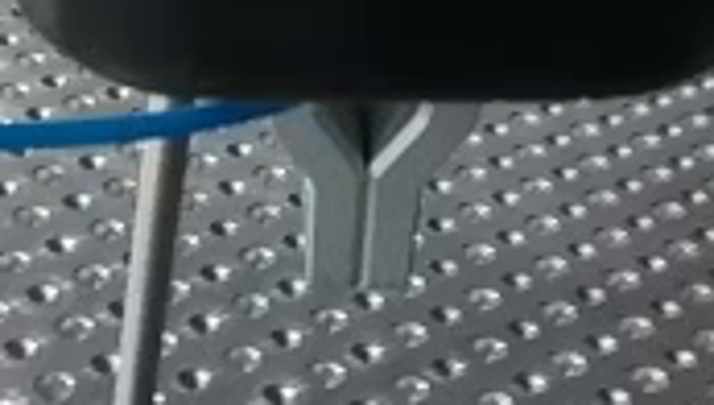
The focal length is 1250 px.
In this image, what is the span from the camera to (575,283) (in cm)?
34.9

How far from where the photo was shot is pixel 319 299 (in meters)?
0.321

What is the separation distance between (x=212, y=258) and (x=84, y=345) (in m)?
0.049

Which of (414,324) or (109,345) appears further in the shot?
(414,324)

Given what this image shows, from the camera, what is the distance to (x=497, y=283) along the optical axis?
1.123 ft

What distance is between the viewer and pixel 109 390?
0.278 metres

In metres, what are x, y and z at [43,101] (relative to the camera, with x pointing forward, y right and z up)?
(0.370, -0.094, 0.030)

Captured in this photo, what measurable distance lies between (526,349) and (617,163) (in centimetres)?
10.8

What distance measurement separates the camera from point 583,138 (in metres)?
0.416

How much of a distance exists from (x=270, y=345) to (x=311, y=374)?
0.041 ft

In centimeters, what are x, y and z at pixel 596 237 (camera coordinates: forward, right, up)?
(37.0, 6.9, -1.0)

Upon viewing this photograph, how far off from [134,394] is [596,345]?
0.138 m

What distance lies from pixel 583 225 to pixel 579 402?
0.258 feet

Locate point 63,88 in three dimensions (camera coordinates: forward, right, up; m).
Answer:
(0.378, -0.090, 0.035)

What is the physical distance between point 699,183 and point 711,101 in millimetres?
60

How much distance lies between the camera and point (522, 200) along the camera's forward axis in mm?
378

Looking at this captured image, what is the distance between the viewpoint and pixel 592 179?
396mm

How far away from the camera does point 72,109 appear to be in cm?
37.1

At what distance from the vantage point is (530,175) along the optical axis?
1.285 feet
